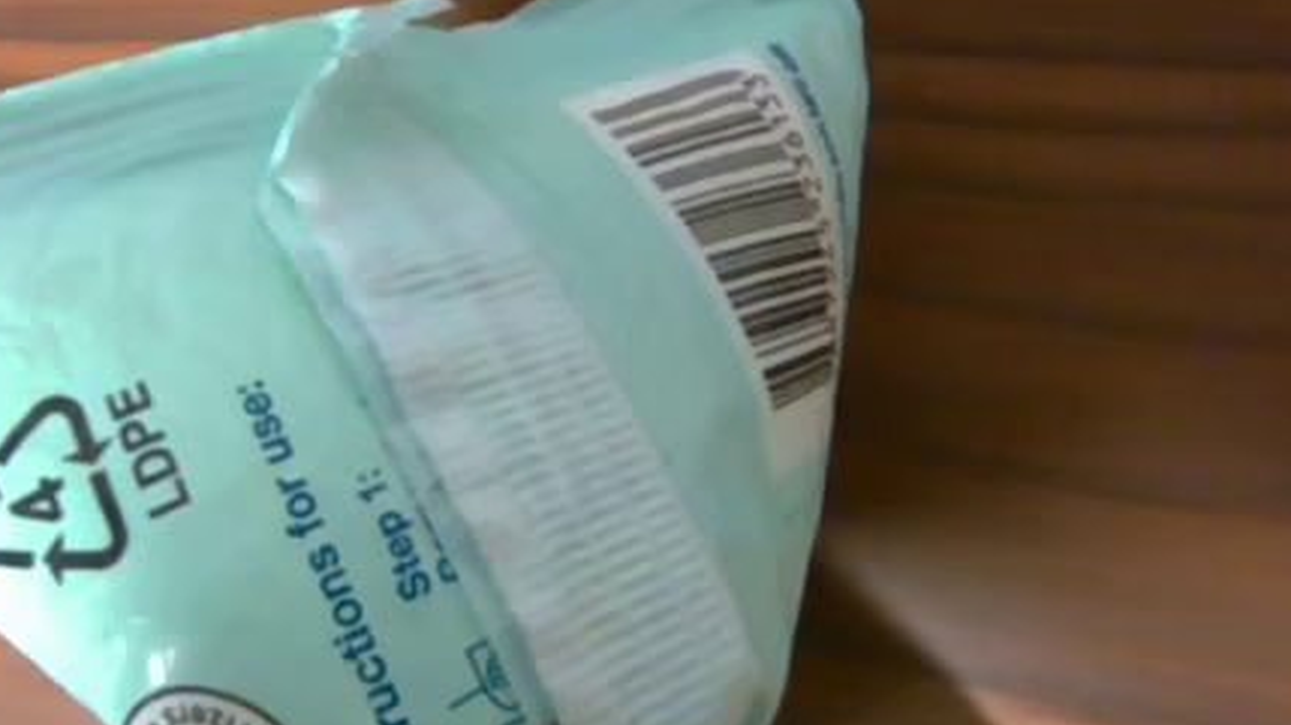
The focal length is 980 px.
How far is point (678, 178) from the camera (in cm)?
7.6
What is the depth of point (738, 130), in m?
0.078
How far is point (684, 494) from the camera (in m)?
0.072
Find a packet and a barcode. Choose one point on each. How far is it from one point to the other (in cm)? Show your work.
Packet: at (299, 335), depth ≈ 6.7 cm
Barcode: at (705, 127), depth ≈ 7.7 cm
Offset in the image plane ≈ 3.4 cm
Depth offset = 7.7 - 6.7 = 1.0 cm
Distance = √(offset in the image plane² + depth offset²) = √(3.4² + 1.0²) = 3.5 cm
